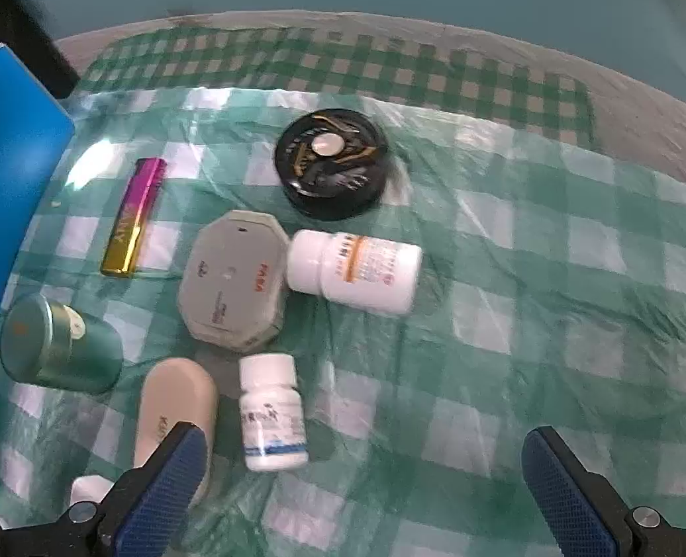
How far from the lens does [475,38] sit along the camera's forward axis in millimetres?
634

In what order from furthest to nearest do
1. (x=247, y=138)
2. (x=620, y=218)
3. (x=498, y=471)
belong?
(x=247, y=138) → (x=620, y=218) → (x=498, y=471)

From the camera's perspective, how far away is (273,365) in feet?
0.56

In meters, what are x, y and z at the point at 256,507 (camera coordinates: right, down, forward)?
(-0.043, 0.108, 0.170)

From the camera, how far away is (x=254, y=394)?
0.543ft

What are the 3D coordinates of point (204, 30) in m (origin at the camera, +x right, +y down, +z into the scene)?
(-0.314, -0.564, 0.761)

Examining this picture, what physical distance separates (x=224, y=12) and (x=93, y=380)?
853 millimetres

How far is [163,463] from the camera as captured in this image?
86 mm

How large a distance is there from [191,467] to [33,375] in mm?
107

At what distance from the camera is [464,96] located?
2.109 ft

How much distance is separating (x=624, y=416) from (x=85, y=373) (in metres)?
0.27

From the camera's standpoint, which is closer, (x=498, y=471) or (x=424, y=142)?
(x=498, y=471)

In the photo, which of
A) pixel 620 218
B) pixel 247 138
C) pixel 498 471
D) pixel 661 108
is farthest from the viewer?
pixel 661 108

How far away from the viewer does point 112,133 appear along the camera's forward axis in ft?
0.85

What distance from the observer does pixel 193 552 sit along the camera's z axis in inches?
6.41

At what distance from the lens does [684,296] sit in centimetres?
17.6

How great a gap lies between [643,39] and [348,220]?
26.98 inches

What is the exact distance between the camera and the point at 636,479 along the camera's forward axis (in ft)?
0.49

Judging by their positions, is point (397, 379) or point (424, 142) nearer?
point (397, 379)

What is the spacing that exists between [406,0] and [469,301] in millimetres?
669

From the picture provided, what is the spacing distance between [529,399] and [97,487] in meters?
0.22

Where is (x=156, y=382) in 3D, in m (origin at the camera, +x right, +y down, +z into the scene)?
(-0.086, 0.046, 0.170)

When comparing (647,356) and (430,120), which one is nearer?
(647,356)
